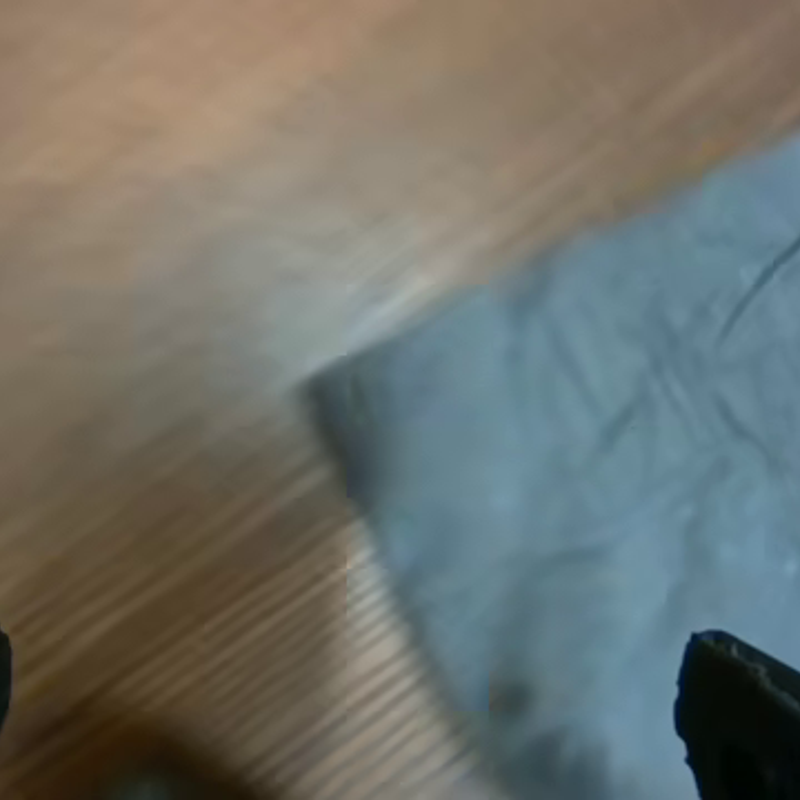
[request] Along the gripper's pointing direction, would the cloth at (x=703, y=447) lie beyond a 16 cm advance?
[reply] nope
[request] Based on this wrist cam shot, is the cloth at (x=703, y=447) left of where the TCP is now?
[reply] nope
